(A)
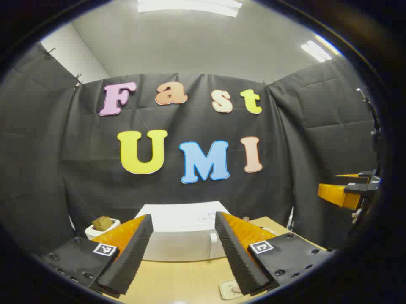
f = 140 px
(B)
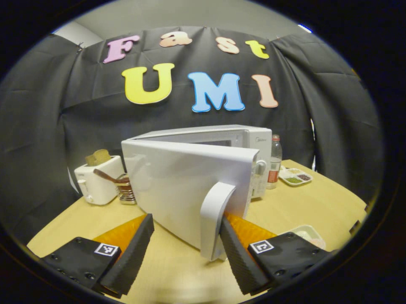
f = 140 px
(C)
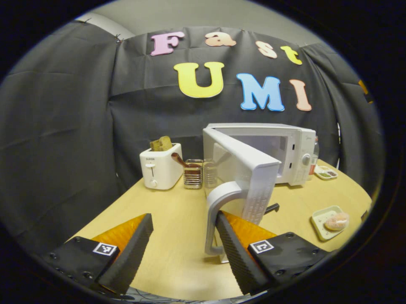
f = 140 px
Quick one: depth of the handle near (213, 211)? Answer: The handle near (213, 211) lies at roughly 12.6cm from the camera.
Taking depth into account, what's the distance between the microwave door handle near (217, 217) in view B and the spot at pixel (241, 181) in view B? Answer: Between the microwave door handle near (217, 217) in view B and the spot at pixel (241, 181) in view B, the distance is 4.7cm.
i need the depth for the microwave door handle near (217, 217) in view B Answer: The microwave door handle near (217, 217) in view B sits 11.5cm from the camera.
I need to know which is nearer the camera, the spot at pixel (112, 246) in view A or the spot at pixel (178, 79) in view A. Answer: Of the spot at pixel (112, 246) in view A and the spot at pixel (178, 79) in view A, the lower depth value goes to the spot at pixel (112, 246) in view A.
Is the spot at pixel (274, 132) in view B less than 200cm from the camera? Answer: yes
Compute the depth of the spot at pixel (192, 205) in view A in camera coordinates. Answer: The picture puts the spot at pixel (192, 205) in view A at a depth of 70.3cm.
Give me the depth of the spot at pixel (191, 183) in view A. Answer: Along the camera's viewing axis, the spot at pixel (191, 183) in view A is 91.8cm out.
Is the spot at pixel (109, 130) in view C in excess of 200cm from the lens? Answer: no
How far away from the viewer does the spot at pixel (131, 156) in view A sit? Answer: Measured from the camera, the spot at pixel (131, 156) in view A is 80.9cm away.
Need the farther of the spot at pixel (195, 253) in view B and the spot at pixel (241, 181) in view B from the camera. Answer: As for the spot at pixel (195, 253) in view B and the spot at pixel (241, 181) in view B, the farther away is the spot at pixel (195, 253) in view B.
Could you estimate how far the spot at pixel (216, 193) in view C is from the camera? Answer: The spot at pixel (216, 193) in view C appears at a camera distance of 13.3cm.
